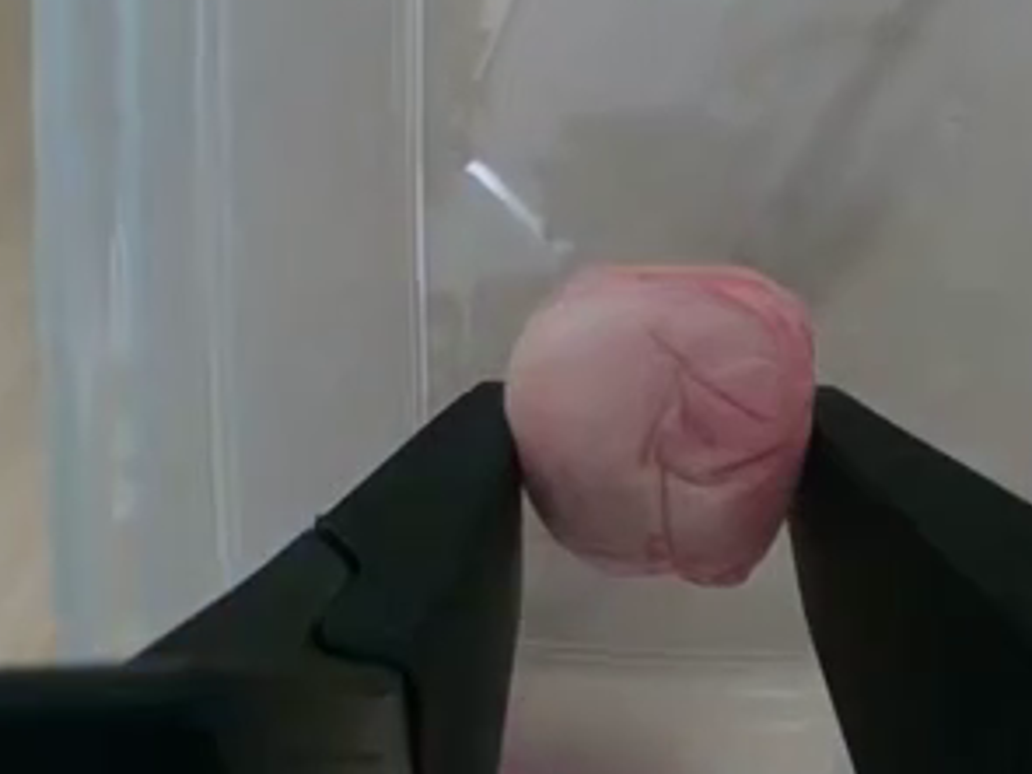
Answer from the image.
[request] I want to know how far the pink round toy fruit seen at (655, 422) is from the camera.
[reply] 92 mm
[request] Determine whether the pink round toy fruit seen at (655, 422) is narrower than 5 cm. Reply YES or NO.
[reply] YES
